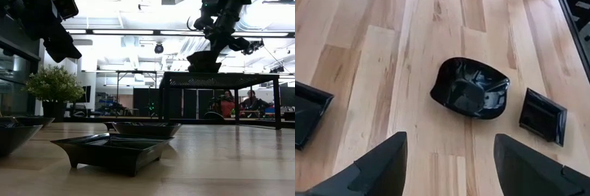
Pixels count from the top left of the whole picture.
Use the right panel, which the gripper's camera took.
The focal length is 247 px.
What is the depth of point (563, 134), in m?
0.31
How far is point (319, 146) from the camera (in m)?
0.23
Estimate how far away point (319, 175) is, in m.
0.22
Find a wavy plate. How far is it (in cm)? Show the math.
Location: (470, 87)
Edges: (437, 75), (506, 101)
Size in the image = sqrt((506 - 437)^2 + (101 - 75)^2) = 74 px
True size: about 8.8 cm
Depth = focal length * true size / size in the image = 247 * 8.8 / 74 = 29.4 cm
